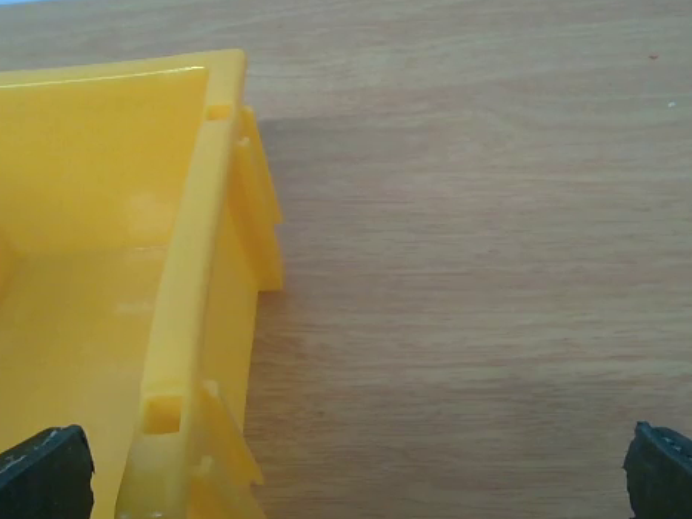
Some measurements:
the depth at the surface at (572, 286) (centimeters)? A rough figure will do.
Estimated at 20 cm.
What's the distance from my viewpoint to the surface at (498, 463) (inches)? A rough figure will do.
It's about 7 in away.
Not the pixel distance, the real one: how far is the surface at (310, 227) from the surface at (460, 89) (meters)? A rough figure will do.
~0.12 m
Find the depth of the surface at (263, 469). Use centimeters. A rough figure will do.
17 cm or so.
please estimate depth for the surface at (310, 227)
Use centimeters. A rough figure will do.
It's about 24 cm away.
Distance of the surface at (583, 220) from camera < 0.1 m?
nope
